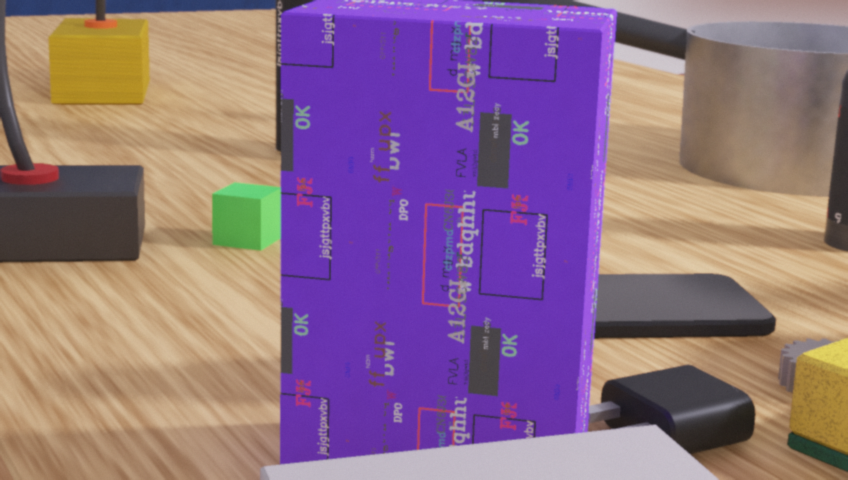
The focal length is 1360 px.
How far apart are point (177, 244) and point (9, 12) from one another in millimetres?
3498

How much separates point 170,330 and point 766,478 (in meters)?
0.272

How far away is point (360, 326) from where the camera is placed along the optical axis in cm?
43.9

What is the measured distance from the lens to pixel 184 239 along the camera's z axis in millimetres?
752

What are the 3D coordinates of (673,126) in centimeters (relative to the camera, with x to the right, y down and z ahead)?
(20.5, -9.3, 111.4)

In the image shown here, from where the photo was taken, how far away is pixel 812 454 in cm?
49.9

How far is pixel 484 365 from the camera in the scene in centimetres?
43.4

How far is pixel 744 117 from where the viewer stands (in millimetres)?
900

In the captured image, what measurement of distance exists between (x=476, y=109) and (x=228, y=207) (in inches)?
13.56

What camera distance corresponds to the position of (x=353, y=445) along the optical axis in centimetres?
45.1

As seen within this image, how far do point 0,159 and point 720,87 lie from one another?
490mm

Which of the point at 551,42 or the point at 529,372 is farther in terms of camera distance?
the point at 529,372

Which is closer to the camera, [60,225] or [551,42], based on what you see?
[551,42]

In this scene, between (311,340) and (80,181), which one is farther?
(80,181)

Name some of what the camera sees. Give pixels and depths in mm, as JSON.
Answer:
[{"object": "block", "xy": [246, 216], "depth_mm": 732}]

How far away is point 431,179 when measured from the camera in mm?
421

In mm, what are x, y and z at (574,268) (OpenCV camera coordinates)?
(47, 9, 420)

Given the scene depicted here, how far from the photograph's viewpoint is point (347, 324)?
0.440 m
